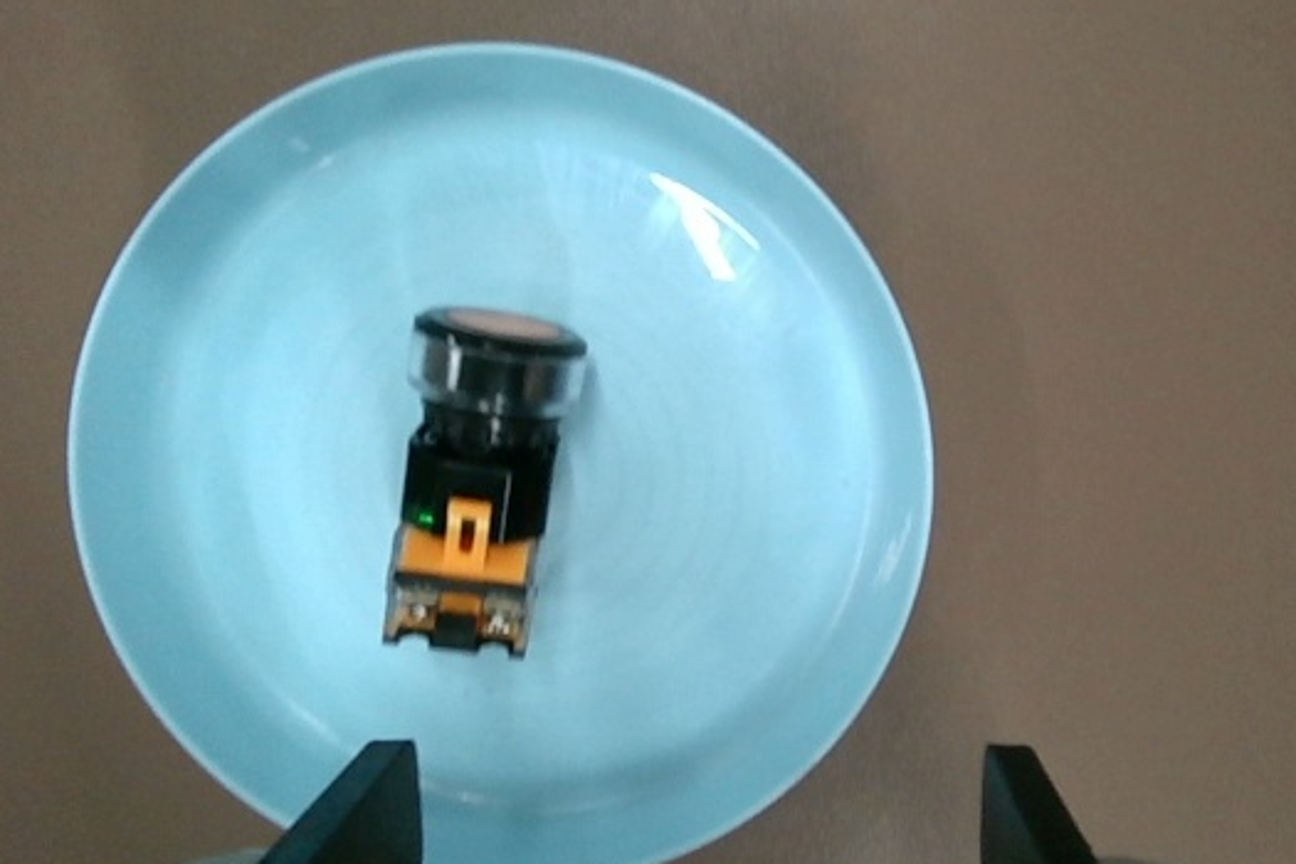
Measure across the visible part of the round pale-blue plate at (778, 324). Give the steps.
Physical size ≈ 18.7 cm
Edge pixels: (96, 306), (906, 620)
Size in pixels = √((906 - 96)² + (620 - 306)²) = 869 px
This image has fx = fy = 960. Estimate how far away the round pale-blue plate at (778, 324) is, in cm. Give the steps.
Distance from the camera = focal length · physical size / size in pixels = 960 · 18.7 / 869 = 20.7 cm
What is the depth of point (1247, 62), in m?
0.23
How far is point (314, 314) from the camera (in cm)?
21.7
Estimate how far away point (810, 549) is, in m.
0.23
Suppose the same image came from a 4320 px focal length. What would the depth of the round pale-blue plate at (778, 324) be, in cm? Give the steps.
Distance from the camera = focal length · physical size / size in pixels = 4320 · 18.7 / 869 = 93.0 cm
